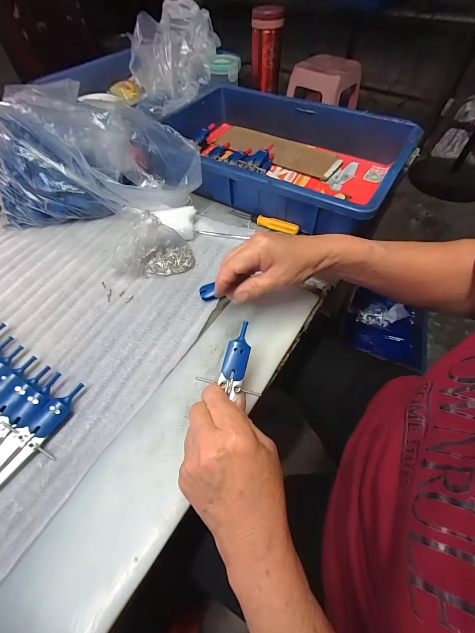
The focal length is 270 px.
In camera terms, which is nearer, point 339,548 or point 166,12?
point 339,548

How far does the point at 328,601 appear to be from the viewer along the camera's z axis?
241mm

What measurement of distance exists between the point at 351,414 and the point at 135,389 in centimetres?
30.5

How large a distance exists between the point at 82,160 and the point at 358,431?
49.6 centimetres

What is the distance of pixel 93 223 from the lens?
452mm

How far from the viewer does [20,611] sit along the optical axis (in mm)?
193

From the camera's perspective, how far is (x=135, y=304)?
14.06 inches

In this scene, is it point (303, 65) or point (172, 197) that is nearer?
point (172, 197)

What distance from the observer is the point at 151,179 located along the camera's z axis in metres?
0.48

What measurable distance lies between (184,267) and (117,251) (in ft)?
0.30

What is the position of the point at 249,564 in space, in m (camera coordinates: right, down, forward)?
(0.008, 0.155, 0.170)

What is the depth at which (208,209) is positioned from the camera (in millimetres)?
478

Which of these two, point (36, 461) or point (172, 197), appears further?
point (172, 197)

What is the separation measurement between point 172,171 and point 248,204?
148 mm

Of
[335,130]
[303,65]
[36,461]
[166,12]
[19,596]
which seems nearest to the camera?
[19,596]

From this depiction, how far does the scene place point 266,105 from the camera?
561 mm

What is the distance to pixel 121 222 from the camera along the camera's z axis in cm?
45.6

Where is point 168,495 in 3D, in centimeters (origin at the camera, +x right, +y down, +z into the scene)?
(-5.7, 15.0, 22.8)

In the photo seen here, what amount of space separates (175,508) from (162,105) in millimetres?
692

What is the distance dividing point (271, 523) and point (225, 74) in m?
0.79

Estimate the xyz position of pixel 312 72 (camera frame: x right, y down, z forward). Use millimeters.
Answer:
(395, -1286, 1433)

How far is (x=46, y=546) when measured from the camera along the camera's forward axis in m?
0.21

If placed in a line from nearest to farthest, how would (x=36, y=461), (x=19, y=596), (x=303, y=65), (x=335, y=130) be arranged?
(x=19, y=596) < (x=36, y=461) < (x=335, y=130) < (x=303, y=65)
